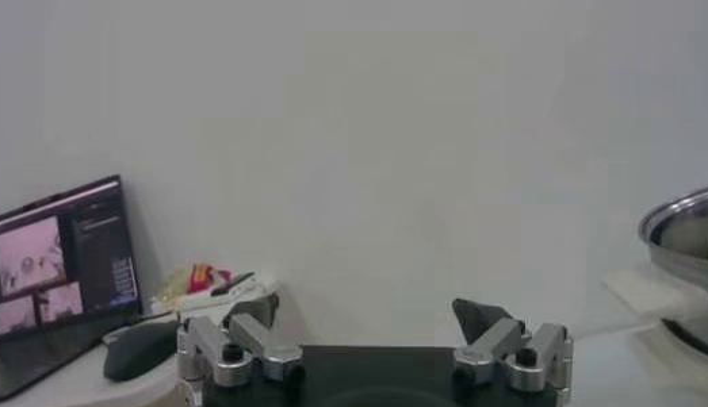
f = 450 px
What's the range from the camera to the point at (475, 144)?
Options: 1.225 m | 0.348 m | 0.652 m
0.652 m
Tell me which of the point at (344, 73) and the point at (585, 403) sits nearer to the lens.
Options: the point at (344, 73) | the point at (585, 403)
the point at (585, 403)
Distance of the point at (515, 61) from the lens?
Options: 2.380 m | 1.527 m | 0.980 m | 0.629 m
0.629 m
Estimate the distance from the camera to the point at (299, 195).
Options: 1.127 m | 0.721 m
0.721 m
